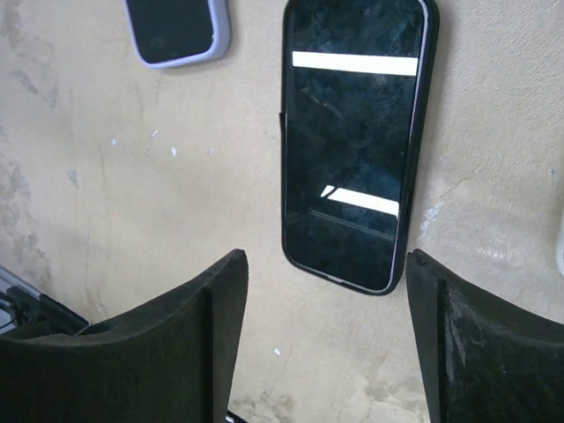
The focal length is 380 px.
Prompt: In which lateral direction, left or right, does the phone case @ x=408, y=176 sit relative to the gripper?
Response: For the phone case @ x=408, y=176, it's right.

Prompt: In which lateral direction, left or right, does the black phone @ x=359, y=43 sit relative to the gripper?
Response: For the black phone @ x=359, y=43, it's right.

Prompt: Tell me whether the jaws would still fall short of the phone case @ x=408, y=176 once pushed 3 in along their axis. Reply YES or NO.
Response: NO

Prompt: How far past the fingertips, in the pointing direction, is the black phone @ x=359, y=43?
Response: Approximately 0.089 m.

